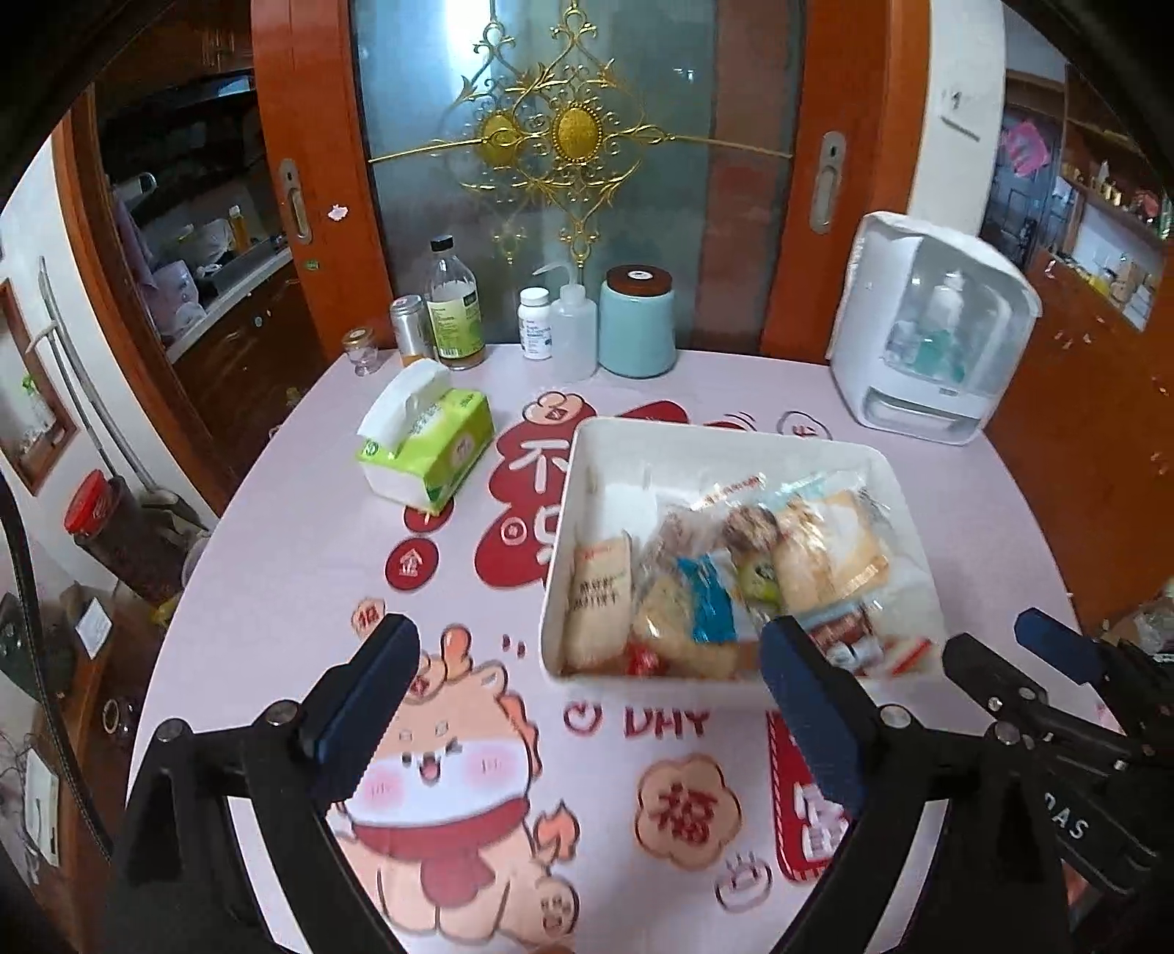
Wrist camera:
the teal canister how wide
Somewhere near 96mm.
